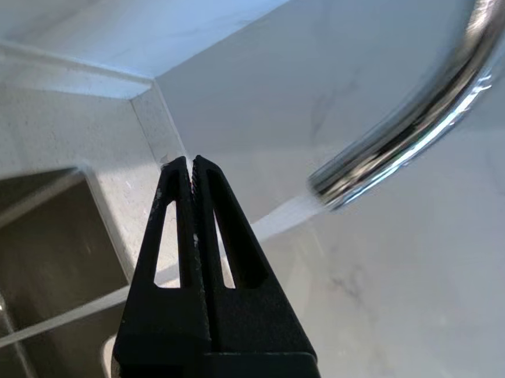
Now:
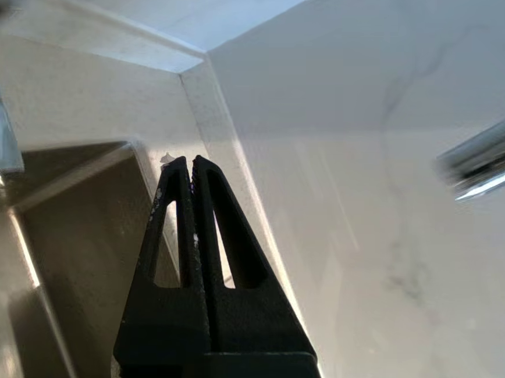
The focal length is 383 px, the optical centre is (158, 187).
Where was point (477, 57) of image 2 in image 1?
[387, 78]
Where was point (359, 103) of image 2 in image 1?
[292, 121]
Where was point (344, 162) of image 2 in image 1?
[283, 176]
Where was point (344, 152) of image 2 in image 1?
[282, 166]
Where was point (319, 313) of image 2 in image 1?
hidden
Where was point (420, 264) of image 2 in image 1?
[357, 266]
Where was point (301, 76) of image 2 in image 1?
[239, 99]
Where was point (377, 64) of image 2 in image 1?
[305, 86]
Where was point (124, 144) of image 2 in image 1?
[75, 169]
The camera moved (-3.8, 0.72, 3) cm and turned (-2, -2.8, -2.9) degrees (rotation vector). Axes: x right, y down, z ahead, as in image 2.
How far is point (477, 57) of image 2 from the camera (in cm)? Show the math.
Same point in image 1: (387, 78)
Lens distortion: small
With the camera's turn undone = (387, 78) rotated by (2, 2.8, 2.9) degrees = (422, 72)
Shift in x = 422 − 477 = -55 px
Pixels from centre = 422 − 158 = 264 px
Depth = (focal length × move right − pixels from centre × move ahead) / shift = (383 × (-3.8) − 264 × 3) / (-55) = (-1455.4 − 792) / (-55) = -2247.4 / (-55) = 40.9 cm
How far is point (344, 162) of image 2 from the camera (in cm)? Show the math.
Same point in image 1: (283, 176)
Lens distortion: small
With the camera's turn undone = (283, 176) rotated by (2, 2.8, 2.9) degrees = (305, 169)
Shift in x = 305 − 344 = -39 px
Pixels from centre = 305 − 158 = 147 px
Depth = (focal length × move right − pixels from centre × move ahead) / shift = (383 × (-3.8) − 147 × 3) / (-39) = (-1455.4 − 441) / (-39) = -1896.4 / (-39) = 48.6 cm
